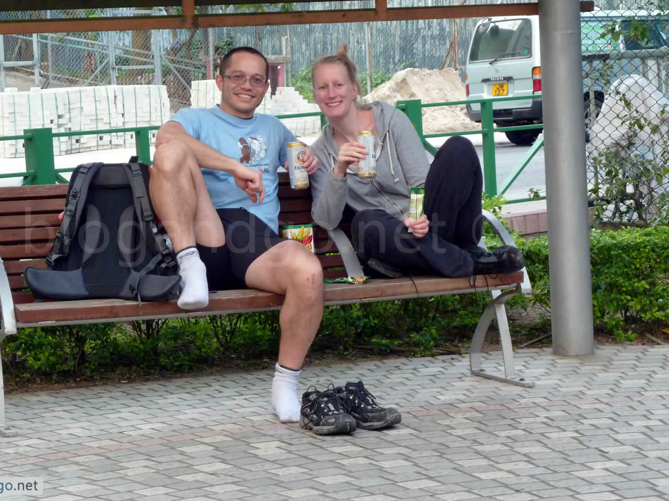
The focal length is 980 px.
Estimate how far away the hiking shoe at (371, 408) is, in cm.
417.6
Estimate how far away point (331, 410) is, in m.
4.098
